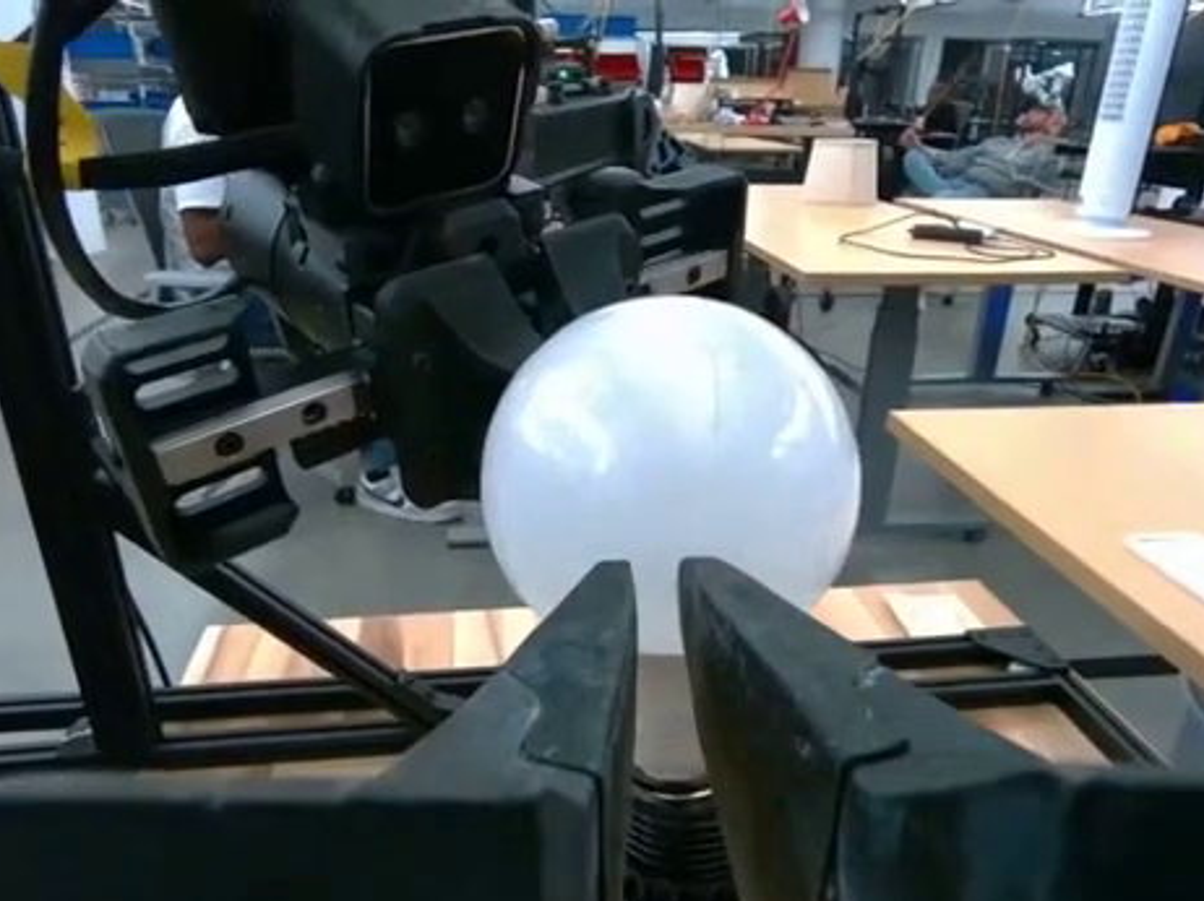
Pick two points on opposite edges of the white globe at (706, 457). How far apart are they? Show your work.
Real size ≈ 6.2 cm
Edges: (489, 532), (842, 412)
Apparent size = √((842 − 489)² + (532 − 412)²) = 373 px
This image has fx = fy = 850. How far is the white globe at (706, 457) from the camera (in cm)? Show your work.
Depth = focal length × real size / apparent size = 850 × 6.2 / 373 = 14.1 cm
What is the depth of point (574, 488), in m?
0.132
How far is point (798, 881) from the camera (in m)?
0.072
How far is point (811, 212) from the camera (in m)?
2.444
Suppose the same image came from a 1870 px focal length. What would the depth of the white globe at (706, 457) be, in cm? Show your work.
Depth = focal length × real size / apparent size = 1870 × 6.2 / 373 = 31.1 cm
